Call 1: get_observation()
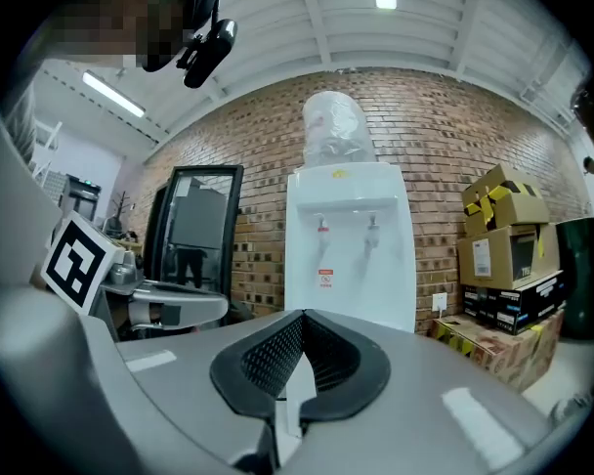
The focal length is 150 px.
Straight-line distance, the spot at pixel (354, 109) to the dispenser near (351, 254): 531 mm.
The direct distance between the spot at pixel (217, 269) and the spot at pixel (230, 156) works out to 998 mm.
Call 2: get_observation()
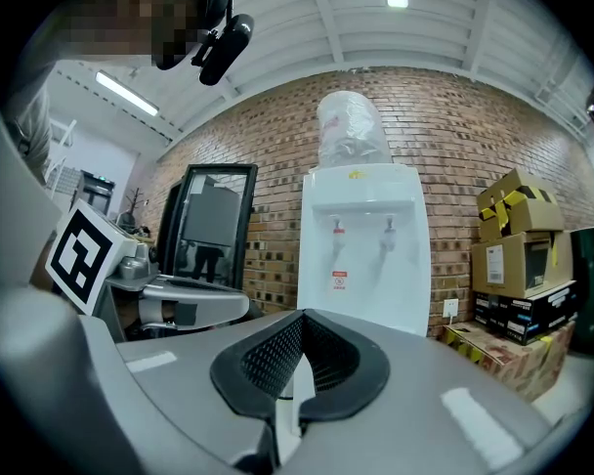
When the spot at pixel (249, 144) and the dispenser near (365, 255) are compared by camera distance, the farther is the spot at pixel (249, 144).
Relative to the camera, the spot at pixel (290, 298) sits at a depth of 765 mm.
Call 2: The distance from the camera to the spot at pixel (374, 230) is 322 mm.
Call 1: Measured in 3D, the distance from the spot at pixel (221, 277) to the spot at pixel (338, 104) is 818 mm.
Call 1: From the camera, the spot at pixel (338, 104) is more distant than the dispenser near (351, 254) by 99 mm.
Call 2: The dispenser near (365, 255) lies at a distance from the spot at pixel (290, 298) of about 566 mm.
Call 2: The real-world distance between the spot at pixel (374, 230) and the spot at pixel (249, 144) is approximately 1285 mm.
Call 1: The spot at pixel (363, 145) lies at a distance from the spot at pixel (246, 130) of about 1181 mm.
